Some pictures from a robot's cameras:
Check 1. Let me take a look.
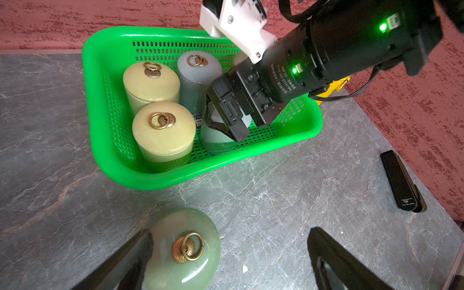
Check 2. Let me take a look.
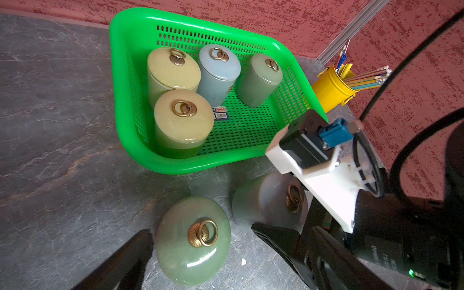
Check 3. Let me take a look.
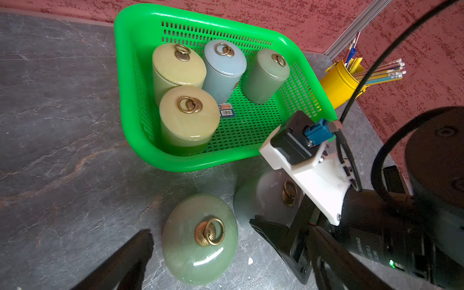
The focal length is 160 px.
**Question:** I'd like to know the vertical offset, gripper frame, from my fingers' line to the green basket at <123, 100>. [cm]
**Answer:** 4.6 up

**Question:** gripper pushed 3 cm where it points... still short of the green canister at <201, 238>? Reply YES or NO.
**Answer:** YES

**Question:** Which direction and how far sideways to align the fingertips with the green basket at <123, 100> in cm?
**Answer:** 12.0 to the left

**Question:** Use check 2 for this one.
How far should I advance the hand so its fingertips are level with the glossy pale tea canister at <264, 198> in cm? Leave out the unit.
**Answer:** 8.8

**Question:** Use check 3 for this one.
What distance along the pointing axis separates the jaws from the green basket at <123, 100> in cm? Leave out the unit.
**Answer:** 12.1

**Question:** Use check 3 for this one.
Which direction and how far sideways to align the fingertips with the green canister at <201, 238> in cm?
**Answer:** 2.8 to the left

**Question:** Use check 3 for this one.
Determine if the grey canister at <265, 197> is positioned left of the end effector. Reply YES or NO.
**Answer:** NO

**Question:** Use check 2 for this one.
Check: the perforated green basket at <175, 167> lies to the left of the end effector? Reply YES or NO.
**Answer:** YES

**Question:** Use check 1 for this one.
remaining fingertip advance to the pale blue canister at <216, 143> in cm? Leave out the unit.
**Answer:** 18.8

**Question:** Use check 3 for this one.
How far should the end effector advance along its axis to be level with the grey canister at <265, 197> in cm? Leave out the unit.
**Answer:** 9.6

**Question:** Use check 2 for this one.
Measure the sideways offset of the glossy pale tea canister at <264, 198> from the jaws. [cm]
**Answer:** 4.2 to the right

